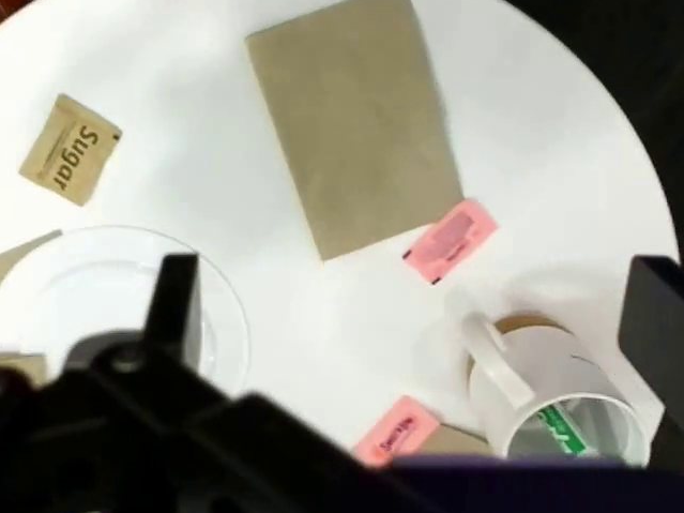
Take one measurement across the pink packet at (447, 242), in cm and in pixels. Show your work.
Real span: about 6.2 cm
Edges: (417, 269), (485, 211)
Span in the image = sqrt((485 - 417)^2 + (269 - 211)^2) = 89 px
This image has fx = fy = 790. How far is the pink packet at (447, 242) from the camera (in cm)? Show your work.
Depth = focal length * real span / span in the image = 790 * 6.2 / 89 = 55.0 cm
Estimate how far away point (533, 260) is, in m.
0.555
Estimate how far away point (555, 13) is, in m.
1.203
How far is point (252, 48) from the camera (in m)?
0.502
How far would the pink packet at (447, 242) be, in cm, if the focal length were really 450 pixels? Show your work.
Depth = focal length * real span / span in the image = 450 * 6.2 / 89 = 31.3 cm
